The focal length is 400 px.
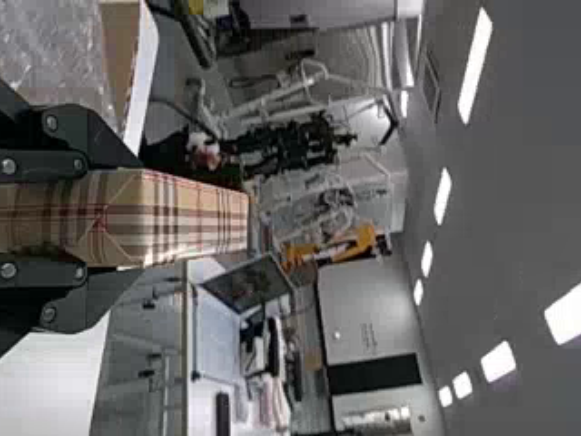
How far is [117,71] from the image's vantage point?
14.12 inches

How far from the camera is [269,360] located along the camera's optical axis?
141.6 cm

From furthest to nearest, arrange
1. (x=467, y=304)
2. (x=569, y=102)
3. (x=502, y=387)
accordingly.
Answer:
(x=467, y=304) → (x=502, y=387) → (x=569, y=102)

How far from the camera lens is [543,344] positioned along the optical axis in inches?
134.45

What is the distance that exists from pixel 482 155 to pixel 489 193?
1.347ft

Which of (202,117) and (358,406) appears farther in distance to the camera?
(358,406)

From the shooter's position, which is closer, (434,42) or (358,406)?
(434,42)

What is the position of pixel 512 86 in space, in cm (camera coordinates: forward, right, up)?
(318.4, 184.5, 109.4)

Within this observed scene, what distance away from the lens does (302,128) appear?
10.280ft

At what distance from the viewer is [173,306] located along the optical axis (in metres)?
2.609

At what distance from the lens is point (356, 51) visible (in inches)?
190.92

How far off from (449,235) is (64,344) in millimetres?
5958

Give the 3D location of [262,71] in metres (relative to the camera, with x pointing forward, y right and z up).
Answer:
(4.846, -0.344, 1.799)

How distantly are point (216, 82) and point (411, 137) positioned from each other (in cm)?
399.6

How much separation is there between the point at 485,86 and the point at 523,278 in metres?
1.868

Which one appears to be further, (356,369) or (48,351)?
(356,369)

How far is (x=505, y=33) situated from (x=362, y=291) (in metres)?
7.222

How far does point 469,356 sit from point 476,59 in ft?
14.070

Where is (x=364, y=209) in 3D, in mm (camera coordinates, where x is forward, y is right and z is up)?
(7469, 1400, 157)

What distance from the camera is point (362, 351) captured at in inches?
366.79

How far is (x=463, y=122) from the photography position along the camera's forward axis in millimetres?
4389

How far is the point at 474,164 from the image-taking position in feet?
14.155

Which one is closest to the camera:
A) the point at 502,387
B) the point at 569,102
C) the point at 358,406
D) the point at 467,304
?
the point at 569,102
